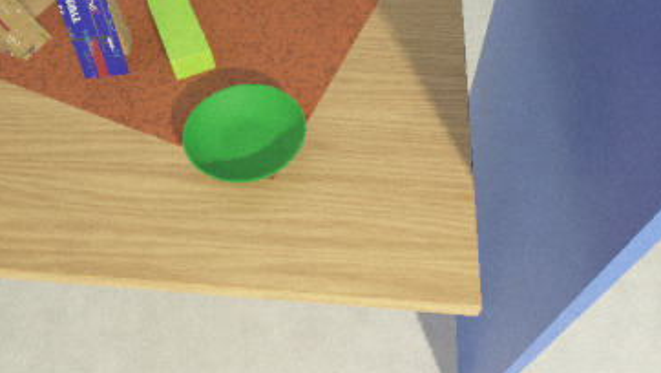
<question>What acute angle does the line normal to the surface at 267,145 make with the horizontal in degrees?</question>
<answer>90</answer>
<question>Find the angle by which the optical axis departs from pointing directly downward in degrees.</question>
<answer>31</answer>
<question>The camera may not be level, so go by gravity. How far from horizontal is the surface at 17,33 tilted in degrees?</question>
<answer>61</answer>
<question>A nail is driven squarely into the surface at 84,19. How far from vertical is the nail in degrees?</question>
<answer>71</answer>
